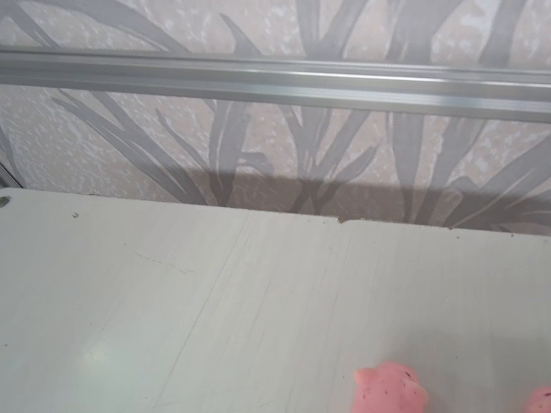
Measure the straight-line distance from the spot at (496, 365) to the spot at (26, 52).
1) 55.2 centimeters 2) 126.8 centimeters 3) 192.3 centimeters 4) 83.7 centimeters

1

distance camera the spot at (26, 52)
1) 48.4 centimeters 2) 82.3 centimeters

1

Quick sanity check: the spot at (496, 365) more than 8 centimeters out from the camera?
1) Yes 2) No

1

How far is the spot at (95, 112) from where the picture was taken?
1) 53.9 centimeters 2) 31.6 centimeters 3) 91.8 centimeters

1

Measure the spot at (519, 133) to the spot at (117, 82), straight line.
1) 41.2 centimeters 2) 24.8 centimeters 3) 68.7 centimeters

1

